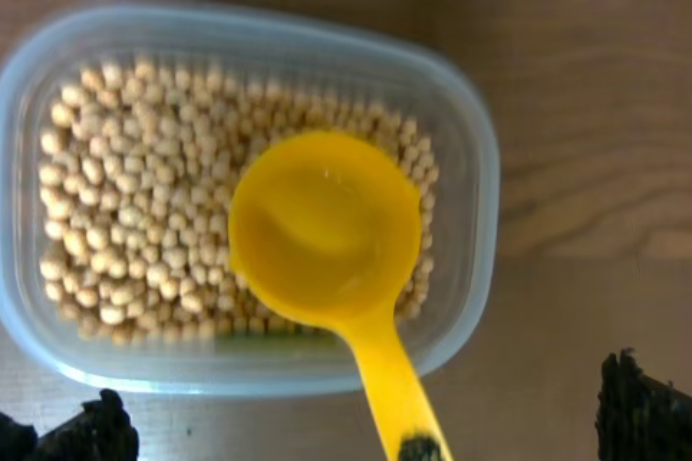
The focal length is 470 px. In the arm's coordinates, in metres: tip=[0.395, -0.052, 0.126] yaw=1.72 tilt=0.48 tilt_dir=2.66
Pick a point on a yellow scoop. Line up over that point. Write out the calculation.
Yellow scoop: at (326, 210)
Where the gripper would land: (287, 342)
Error right in the image ≈ 0.013 m
Error up in the image ≈ 0.048 m
Image right, in the arm's axes = (cos(yaw), sin(yaw)) = (cos(1.72), sin(1.72)) = (-0.149, 0.989)
Image up, in the arm's axes = (-sin(yaw), cos(yaw)) = (-0.989, -0.149)
Move = error right × image right + error up × image up = 0.013 × (-0.149, 0.989) + 0.048 × (-0.989, -0.149) = (-0.049, 0.006) m
New position = tip + move = (0.395, -0.052) + (-0.049, 0.006) = (0.346, -0.046) m
Distance to move = √((-0.049)² + 0.006²) = 0.049 m
Lined up before moving (within 0.02 m)? 0.049 ≥ 0.02, so no
